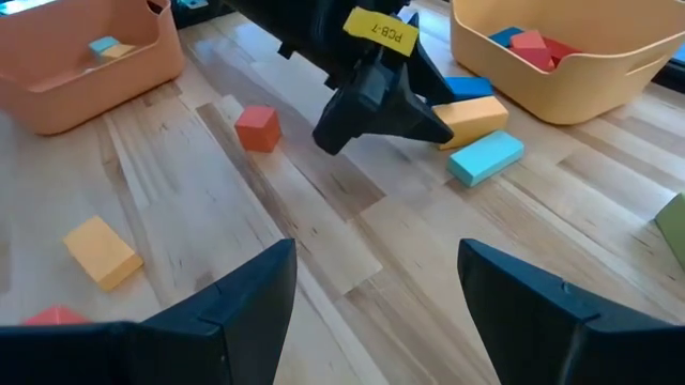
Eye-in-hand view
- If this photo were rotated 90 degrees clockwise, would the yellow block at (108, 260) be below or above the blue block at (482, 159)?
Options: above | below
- above
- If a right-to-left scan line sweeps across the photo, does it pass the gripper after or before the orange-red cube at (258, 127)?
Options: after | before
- before
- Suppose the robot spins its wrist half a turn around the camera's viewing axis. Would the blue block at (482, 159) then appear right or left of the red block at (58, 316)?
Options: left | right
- left
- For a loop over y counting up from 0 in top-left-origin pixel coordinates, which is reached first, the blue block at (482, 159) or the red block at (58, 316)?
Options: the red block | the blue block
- the blue block
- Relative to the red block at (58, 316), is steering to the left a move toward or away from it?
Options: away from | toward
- toward
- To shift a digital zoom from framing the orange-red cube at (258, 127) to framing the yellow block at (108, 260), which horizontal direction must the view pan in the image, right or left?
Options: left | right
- left
